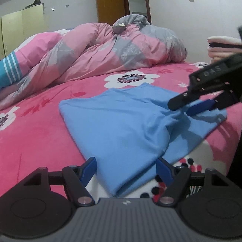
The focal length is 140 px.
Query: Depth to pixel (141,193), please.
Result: 0.138 m
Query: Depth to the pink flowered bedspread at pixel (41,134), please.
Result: 0.273 m
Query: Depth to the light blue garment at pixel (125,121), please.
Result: 0.236 m
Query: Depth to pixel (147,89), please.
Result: 0.406 m
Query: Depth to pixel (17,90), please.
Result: 0.531 m
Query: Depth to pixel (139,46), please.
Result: 0.698 m
